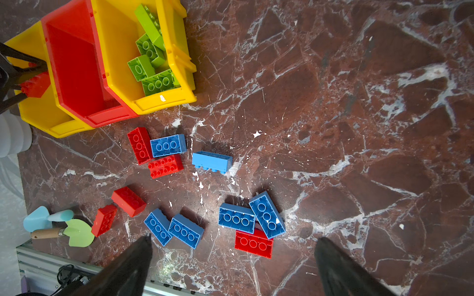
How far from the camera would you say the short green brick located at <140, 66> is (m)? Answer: 0.285m
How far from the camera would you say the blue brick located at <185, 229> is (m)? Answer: 0.320m
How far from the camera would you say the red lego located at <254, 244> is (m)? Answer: 0.285m
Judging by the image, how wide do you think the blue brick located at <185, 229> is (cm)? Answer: 4.1cm
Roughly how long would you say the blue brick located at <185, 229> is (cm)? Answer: 6.6cm
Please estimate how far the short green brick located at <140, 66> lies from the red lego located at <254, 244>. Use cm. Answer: 34.4cm
